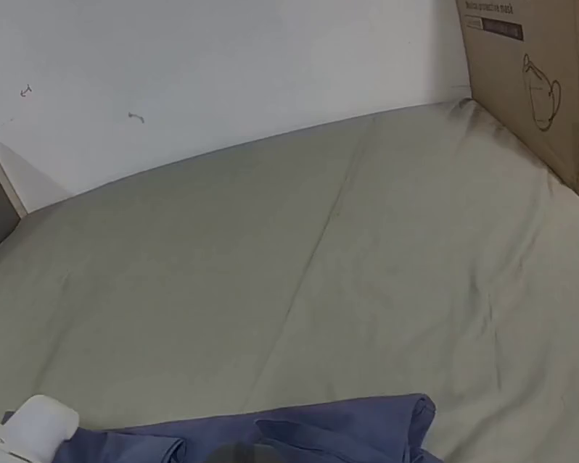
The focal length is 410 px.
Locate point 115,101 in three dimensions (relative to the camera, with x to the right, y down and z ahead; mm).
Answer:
(-500, -395, 1106)

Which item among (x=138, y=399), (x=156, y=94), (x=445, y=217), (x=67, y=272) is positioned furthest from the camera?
(x=156, y=94)

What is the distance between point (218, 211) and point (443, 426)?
55.7cm

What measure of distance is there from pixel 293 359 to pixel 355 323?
75 millimetres

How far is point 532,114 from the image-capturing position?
640mm

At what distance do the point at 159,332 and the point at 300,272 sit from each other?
19.1cm

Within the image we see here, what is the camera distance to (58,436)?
8.37 inches

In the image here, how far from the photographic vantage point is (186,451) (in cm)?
30.6

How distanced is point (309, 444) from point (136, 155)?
110.4cm

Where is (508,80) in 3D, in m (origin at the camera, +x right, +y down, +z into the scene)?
(0.435, -0.302, 0.719)

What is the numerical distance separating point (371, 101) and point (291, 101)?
0.702 feet

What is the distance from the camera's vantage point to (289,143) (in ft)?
3.300

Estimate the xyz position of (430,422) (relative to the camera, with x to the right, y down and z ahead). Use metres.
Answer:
(0.112, 0.143, 0.284)

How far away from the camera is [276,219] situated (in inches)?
26.00

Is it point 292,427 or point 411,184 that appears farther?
point 411,184

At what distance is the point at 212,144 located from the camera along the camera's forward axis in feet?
3.811

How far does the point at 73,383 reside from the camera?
432 millimetres

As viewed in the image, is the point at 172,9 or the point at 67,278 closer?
the point at 67,278

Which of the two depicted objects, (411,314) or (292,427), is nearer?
(292,427)

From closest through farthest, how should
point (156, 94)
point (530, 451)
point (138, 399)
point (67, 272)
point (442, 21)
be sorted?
1. point (530, 451)
2. point (138, 399)
3. point (67, 272)
4. point (442, 21)
5. point (156, 94)

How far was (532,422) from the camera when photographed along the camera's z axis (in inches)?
10.53

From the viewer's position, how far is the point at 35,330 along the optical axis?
22.15 inches

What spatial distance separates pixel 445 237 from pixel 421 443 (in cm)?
29.4
